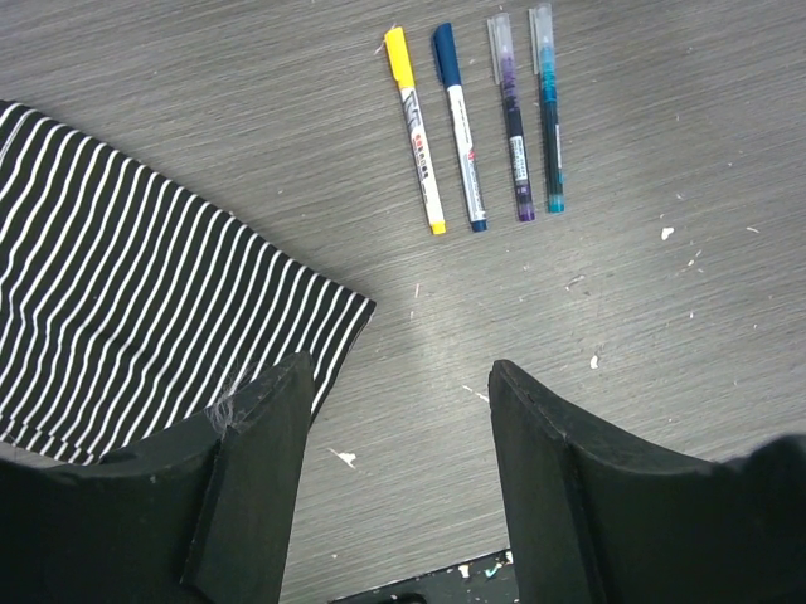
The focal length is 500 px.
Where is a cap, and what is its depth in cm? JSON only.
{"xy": [443, 44], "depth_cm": 32.9}
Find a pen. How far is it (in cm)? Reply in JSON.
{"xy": [448, 74], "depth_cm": 33.1}
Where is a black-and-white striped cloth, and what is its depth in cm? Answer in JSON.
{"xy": [146, 302], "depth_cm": 32.7}
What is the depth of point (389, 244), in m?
0.343
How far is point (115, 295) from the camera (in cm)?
32.5
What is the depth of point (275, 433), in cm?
11.1
